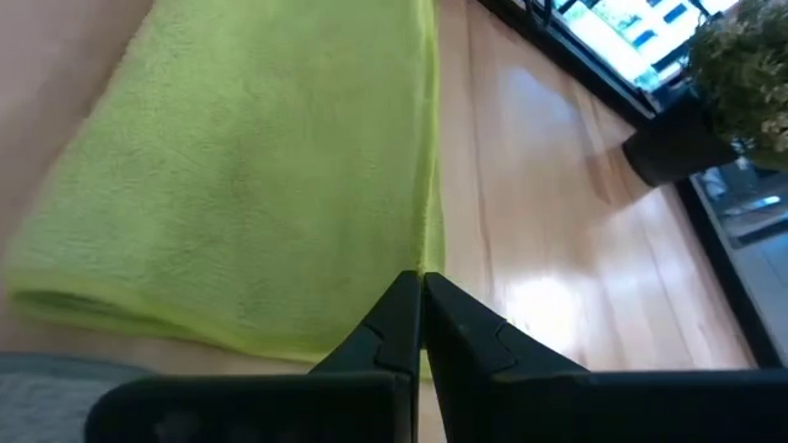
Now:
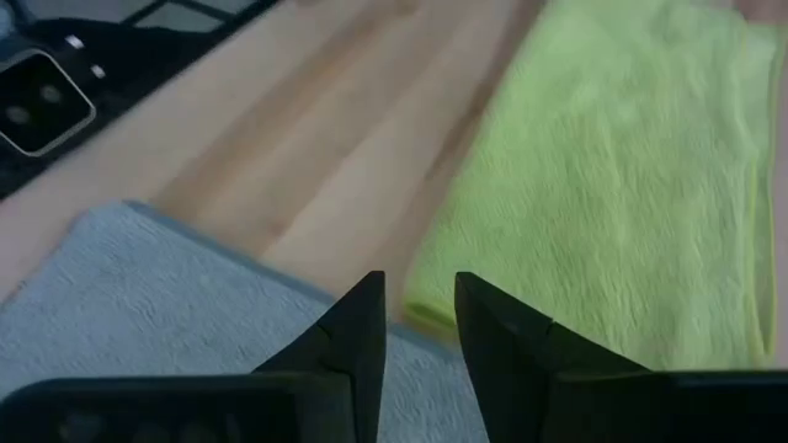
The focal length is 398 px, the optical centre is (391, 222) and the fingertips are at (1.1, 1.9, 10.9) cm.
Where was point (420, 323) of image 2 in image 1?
[55, 324]
